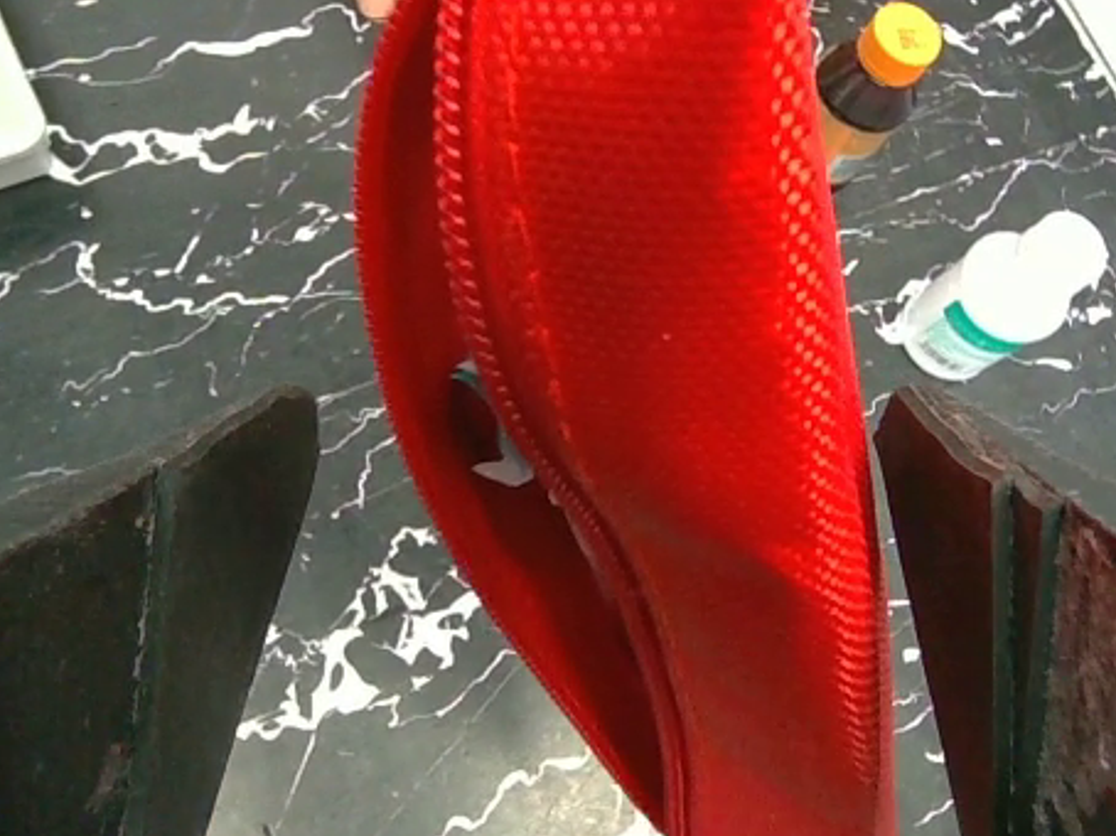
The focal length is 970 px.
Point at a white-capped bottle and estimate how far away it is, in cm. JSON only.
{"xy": [1001, 301], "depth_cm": 37.3}
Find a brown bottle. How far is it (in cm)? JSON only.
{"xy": [871, 74], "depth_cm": 37.9}
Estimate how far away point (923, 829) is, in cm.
36.5
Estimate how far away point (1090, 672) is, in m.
0.083
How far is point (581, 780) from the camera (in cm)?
34.4
